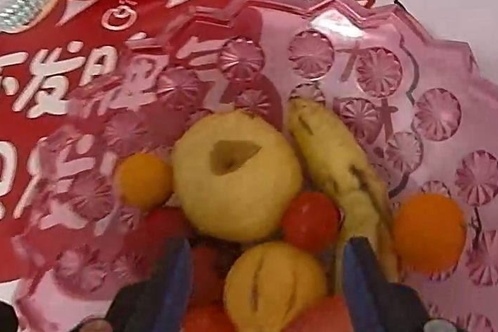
Prompt: Would turning the camera right swing it away from or toward the smaller yellow fruit near [143, 180]?
Response: away from

Prompt: If columns are counted from the image's right edge, is the banana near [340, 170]'s column number minus the smaller yellow fruit near [143, 180]'s negative or positive?
Response: negative

Prompt: If the robot kept only the right half of the image, would the banana still be visible?
Response: yes

